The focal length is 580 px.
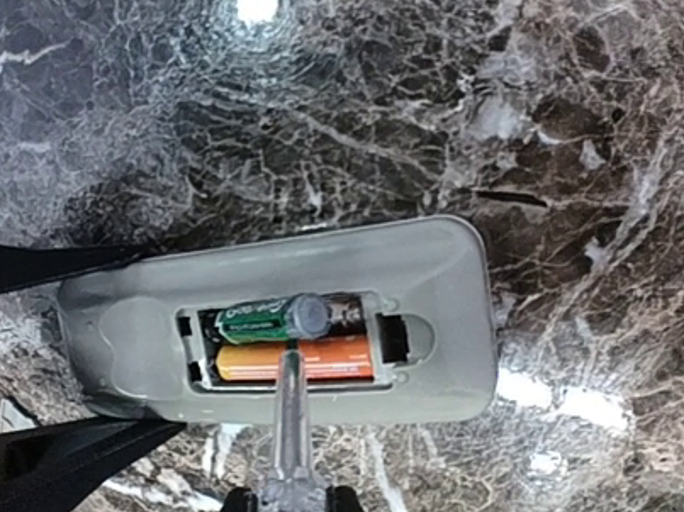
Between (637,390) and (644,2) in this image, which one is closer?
(644,2)

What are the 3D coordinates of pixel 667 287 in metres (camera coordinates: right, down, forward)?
(0.080, 0.009, 0.128)

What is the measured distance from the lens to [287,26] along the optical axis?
0.143 meters

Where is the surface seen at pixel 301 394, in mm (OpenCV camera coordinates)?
(-8, 29, 118)

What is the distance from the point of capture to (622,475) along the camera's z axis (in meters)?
0.143

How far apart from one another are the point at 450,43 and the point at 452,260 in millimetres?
52

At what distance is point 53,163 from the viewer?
0.592 feet

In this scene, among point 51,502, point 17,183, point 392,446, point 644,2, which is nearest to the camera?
point 644,2

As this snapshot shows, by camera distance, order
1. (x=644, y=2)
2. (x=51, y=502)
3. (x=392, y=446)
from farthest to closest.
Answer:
(x=392, y=446)
(x=51, y=502)
(x=644, y=2)

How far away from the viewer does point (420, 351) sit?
0.132 meters

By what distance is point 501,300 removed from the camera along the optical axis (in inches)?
5.63

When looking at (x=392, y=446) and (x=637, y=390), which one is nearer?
(x=637, y=390)

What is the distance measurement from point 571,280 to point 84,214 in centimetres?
15.0

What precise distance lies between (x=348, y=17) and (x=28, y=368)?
0.184m

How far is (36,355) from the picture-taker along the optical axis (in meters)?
0.207

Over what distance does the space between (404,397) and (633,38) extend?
0.100 meters

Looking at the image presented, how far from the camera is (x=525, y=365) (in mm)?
145

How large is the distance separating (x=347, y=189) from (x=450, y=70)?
40 mm

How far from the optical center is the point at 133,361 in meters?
0.156

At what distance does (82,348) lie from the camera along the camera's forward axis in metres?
0.163

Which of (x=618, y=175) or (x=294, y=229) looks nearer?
(x=618, y=175)

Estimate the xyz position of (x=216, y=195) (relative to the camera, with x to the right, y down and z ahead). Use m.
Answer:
(-0.036, -0.017, 0.162)

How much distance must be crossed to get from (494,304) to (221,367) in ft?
0.236
